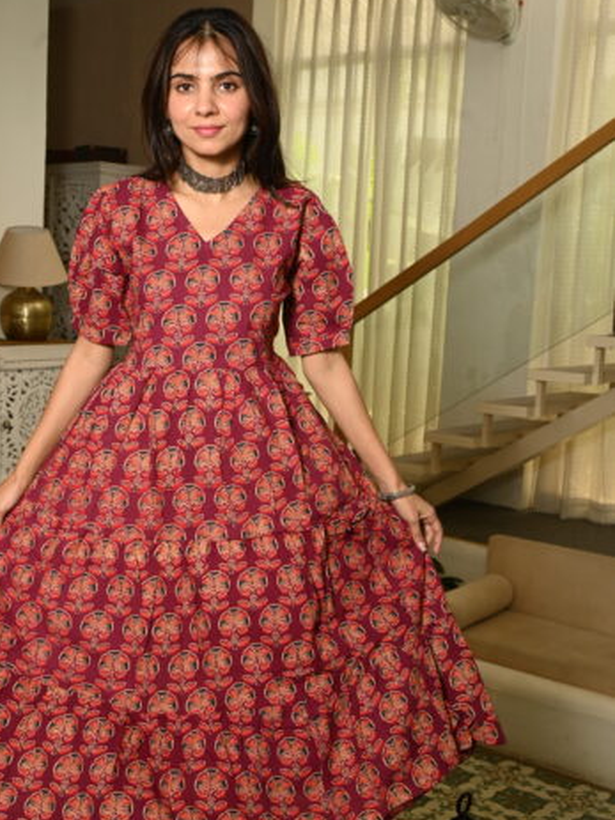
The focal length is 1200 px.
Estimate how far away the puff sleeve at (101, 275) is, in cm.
197.1
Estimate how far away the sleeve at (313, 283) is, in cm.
197.2
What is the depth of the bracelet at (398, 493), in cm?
196.5
